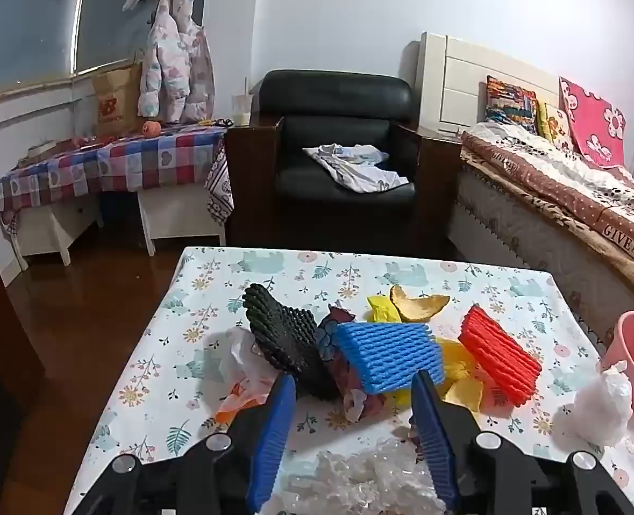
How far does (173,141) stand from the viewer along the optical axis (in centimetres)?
114.1

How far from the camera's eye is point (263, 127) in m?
1.135

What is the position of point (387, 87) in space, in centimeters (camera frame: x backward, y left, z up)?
(-160.5, -35.2, 93.1)

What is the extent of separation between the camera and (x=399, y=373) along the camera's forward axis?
0.198 m

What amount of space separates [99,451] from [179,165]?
3.902 ft

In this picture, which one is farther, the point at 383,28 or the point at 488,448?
the point at 383,28

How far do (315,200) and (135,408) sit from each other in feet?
3.523

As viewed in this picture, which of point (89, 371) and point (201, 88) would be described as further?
point (201, 88)

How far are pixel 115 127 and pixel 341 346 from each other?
1656 millimetres

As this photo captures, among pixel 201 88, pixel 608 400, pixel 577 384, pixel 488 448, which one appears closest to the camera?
pixel 488 448

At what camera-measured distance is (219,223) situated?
4.220 ft

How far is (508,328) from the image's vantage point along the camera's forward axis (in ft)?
1.061

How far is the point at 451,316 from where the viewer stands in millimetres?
342

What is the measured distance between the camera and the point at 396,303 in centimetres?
32.9

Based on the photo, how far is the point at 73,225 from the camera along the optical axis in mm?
1402

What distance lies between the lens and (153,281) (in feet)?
4.110

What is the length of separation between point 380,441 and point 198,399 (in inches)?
5.84

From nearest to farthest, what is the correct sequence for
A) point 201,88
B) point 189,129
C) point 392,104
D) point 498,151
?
point 498,151 < point 189,129 < point 201,88 < point 392,104

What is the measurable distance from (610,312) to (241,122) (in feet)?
4.371

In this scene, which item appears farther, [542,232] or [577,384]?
[542,232]

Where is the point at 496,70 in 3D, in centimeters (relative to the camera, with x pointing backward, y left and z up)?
(-153.9, -100.9, 116.4)

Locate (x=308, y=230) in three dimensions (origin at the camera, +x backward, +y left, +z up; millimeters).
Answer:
(-1308, 33, 107)

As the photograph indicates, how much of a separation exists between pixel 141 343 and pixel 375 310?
0.223m
